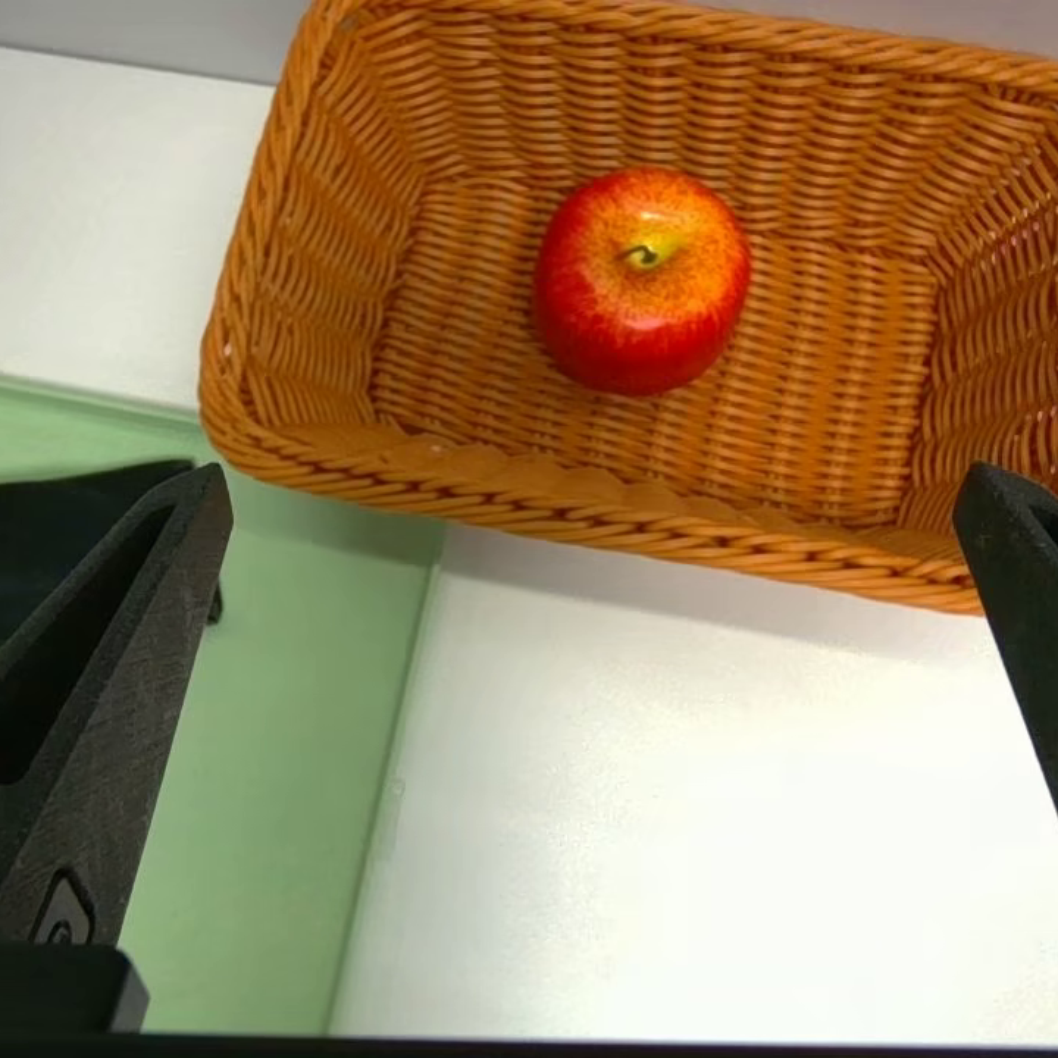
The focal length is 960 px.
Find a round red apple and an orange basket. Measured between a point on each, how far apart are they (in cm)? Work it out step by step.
Round red apple: at (639, 281), depth ≈ 32.5 cm
Orange basket: at (914, 163), depth ≈ 35.6 cm
Gap in the image plane ≈ 12.0 cm
Depth gap = 35.6 - 32.5 = 3.1 cm
Total distance = √(gap in the image plane² + depth gap²) = √(12.0² + 3.1²) = 12.4 cm
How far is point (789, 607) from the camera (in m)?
0.385
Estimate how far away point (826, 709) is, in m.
0.376
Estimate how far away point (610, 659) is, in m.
0.384
